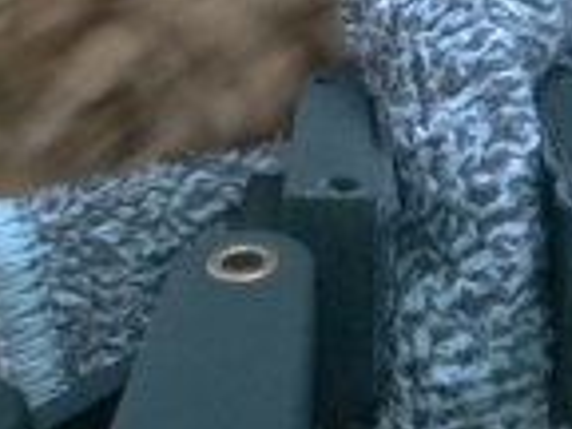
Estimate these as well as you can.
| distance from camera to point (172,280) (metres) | 0.076 |
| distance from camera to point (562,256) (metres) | 0.084 |
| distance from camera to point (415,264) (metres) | 0.089 |
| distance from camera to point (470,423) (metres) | 0.085 |
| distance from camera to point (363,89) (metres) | 0.102 |
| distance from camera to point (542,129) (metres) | 0.092 |
